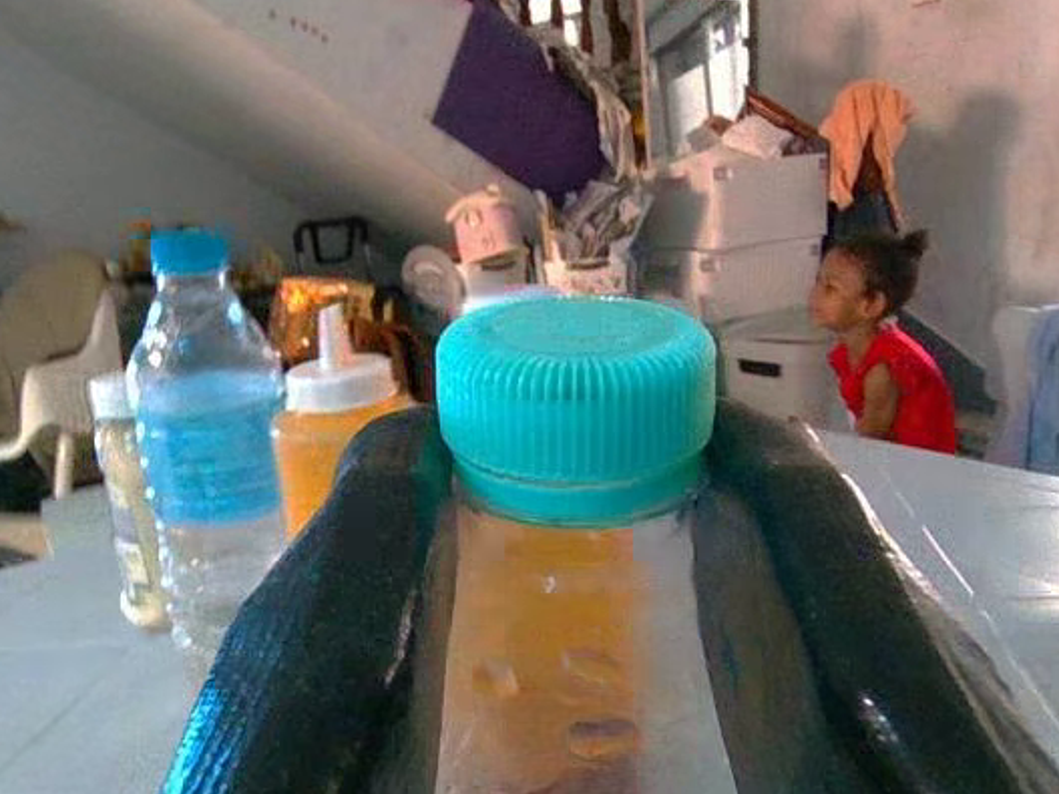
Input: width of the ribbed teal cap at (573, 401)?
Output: The physical width of the ribbed teal cap at (573, 401) comes out to 2.9 cm.
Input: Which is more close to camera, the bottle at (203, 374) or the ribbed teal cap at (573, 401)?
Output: Comparing the bottle at (203, 374) with the ribbed teal cap at (573, 401), the nearer to the camera is the ribbed teal cap.
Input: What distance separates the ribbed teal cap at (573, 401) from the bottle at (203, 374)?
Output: The actual distance between the ribbed teal cap at (573, 401) and the bottle at (203, 374) is close to 28.5 cm.
